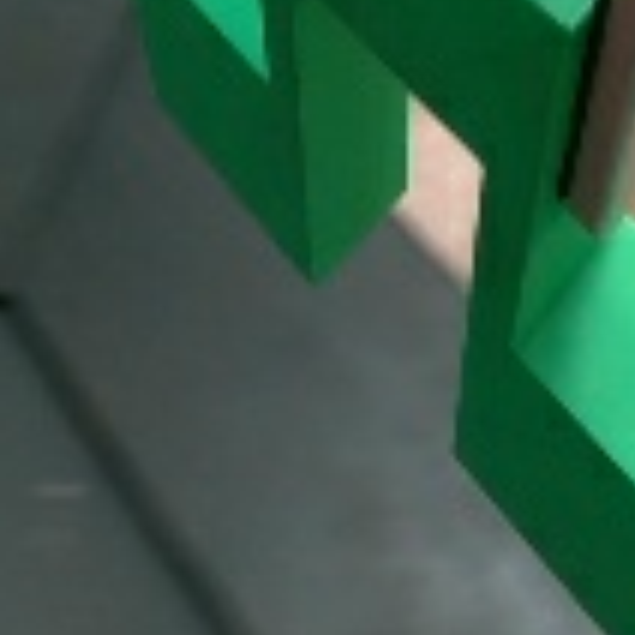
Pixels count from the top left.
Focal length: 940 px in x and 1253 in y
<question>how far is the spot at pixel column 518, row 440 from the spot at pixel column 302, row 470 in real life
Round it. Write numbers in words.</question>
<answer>Thirty-seven centimetres</answer>
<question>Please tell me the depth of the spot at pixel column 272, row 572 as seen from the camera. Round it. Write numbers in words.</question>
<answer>Fifty centimetres</answer>
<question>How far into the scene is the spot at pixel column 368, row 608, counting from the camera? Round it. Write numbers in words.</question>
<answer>Forty-nine centimetres</answer>
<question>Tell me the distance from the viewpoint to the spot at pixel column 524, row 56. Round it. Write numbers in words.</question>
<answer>Eleven centimetres</answer>
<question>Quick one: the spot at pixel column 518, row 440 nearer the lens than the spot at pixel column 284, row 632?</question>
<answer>Yes</answer>
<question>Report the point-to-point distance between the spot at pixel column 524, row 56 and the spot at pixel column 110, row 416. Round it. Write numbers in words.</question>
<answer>Forty-seven centimetres</answer>
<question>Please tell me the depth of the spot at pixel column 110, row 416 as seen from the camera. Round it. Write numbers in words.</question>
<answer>Fifty-five centimetres</answer>
